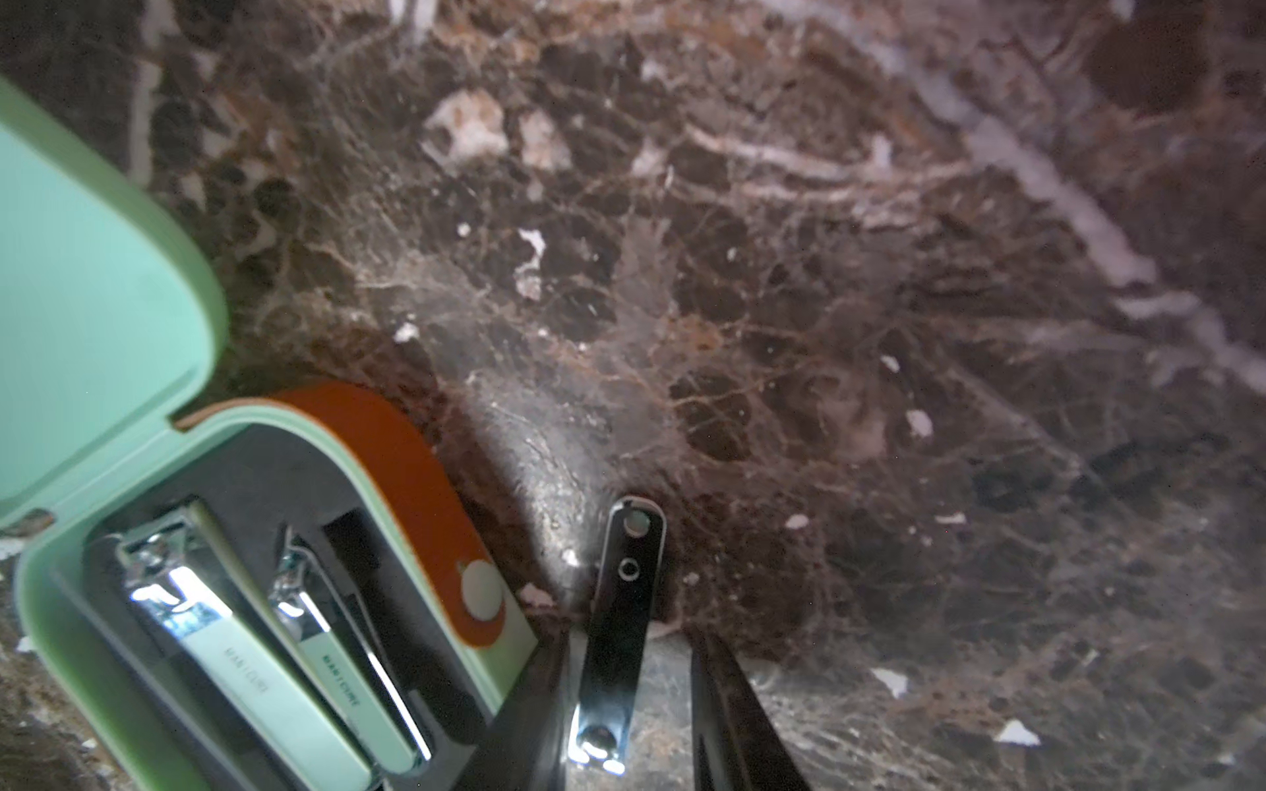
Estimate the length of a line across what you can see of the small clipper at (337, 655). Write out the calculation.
True size ~ 1.5 cm
Edges: (311, 672), (366, 638)
Size in the image = sqrt((366 - 311)**2 + (672 - 638)**2) = 65 px
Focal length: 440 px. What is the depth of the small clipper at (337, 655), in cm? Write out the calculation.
Distance from the camera = focal length * true size / size in the image = 440 * 1.5 / 65 = 10.2 cm
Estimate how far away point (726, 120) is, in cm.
7.8
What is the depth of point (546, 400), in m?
0.094
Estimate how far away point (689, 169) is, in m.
0.081
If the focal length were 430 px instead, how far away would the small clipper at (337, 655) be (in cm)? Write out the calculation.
Distance from the camera = focal length * true size / size in the image = 430 * 1.5 / 65 = 9.9 cm
